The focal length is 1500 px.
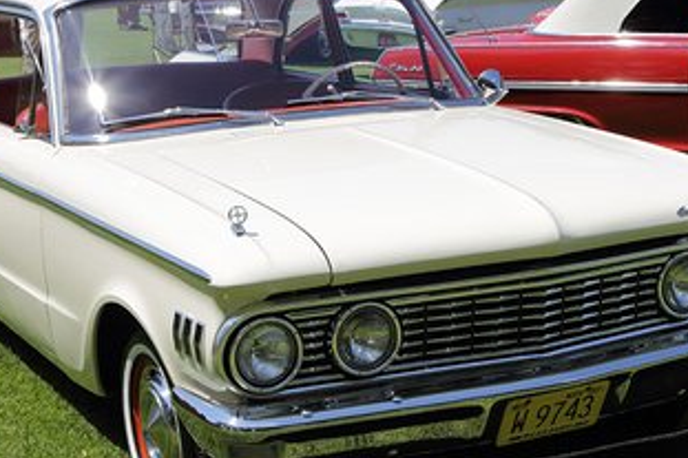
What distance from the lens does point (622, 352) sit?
4.38 metres

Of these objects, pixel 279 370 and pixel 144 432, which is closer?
pixel 279 370

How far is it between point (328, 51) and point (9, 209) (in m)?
1.35

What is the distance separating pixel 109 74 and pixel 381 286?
5.68ft

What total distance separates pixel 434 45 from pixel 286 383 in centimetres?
231

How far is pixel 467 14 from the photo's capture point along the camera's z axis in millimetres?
13868

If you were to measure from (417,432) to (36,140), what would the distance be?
1940 mm

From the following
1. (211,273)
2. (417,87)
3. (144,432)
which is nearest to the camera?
(211,273)

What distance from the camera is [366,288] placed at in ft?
13.1

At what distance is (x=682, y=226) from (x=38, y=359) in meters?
3.05

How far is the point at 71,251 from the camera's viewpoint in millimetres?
4841

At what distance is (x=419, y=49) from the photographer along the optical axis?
5949mm

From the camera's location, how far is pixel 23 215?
17.3ft

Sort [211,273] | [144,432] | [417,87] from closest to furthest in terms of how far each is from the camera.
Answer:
[211,273], [144,432], [417,87]

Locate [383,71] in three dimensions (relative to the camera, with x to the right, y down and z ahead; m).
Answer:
(0.15, -0.60, 5.81)

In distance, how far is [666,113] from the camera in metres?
8.89

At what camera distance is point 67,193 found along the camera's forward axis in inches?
190

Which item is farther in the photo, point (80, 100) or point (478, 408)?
point (80, 100)

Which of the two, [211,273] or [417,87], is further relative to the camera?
[417,87]

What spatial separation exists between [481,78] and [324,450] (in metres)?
2.47

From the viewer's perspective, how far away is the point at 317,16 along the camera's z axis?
232 inches

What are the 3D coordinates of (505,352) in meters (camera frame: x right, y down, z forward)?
(0.45, 0.35, 4.21)

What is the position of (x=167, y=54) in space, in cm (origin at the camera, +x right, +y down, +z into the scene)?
(-64, -63, 553)
